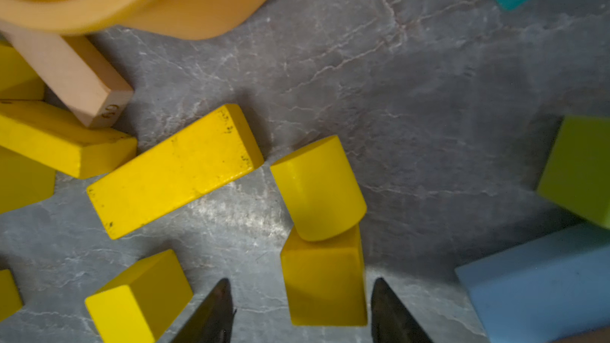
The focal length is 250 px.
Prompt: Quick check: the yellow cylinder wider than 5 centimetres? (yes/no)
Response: No.

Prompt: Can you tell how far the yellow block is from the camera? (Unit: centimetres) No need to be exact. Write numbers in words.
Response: Nine centimetres.

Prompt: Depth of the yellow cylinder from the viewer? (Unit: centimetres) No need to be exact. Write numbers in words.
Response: Nine centimetres.

